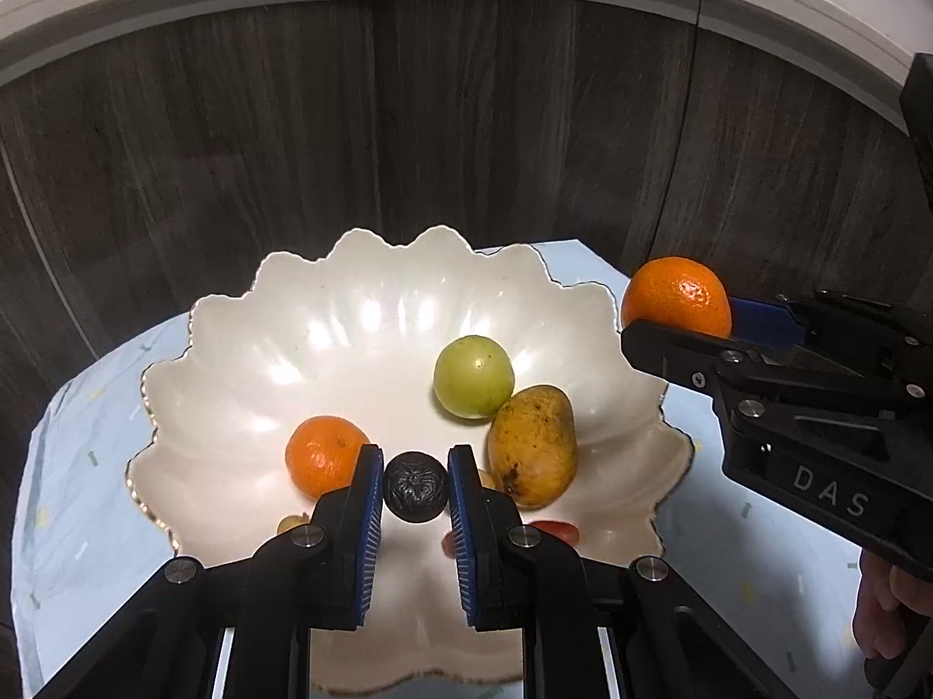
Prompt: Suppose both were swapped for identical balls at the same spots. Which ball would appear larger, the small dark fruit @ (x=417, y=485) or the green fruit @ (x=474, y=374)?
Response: the small dark fruit

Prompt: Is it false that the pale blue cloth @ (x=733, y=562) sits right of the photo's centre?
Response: no

